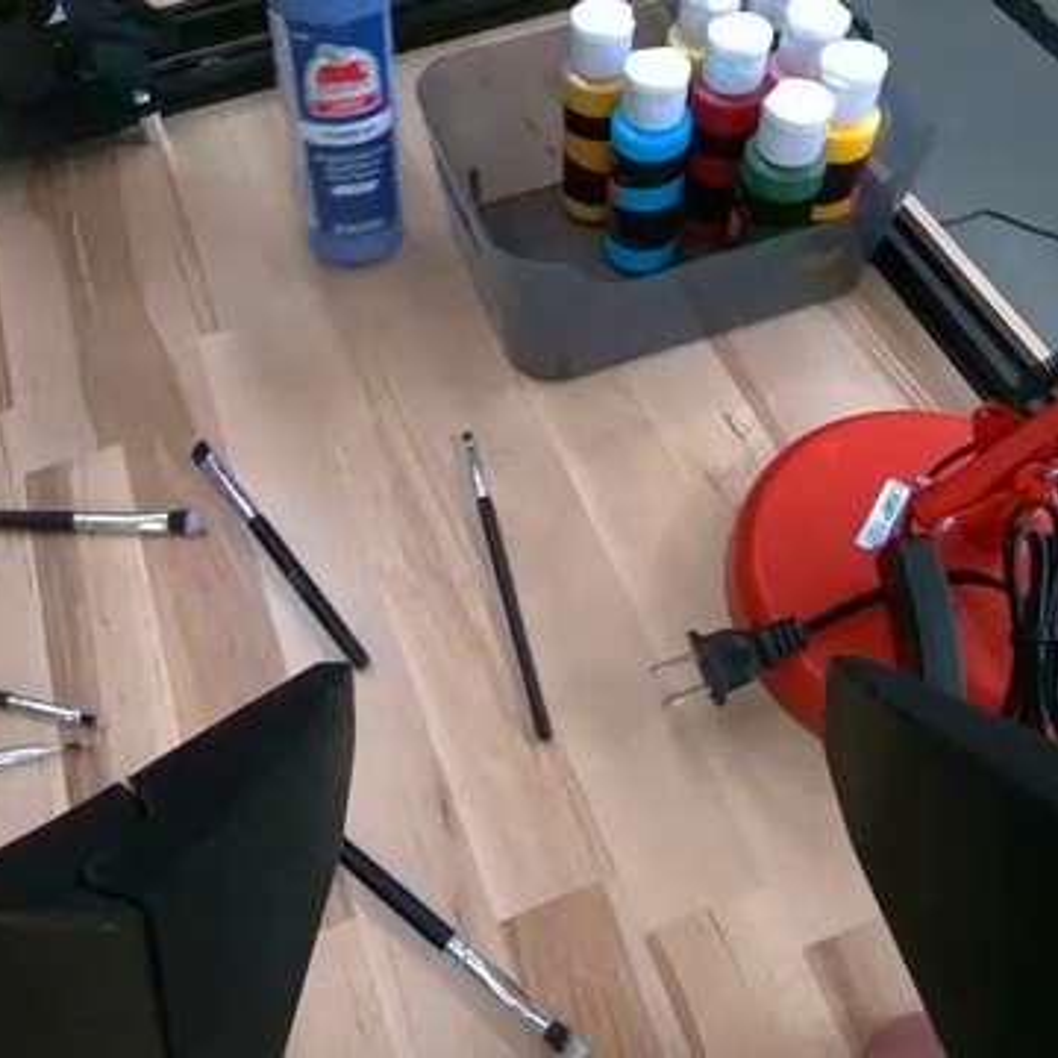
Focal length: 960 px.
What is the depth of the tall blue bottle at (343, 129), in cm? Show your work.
Real span ≈ 4.6 cm
Edges: (290, 134), (395, 126)
Span in the image = √((395 - 290)² + (134 - 126)²) = 105 px
Distance = focal length · real span / span in the image = 960 · 4.6 / 105 = 42.1 cm
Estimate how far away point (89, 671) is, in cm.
37.0
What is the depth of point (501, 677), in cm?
36.3
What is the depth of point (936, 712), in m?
0.088
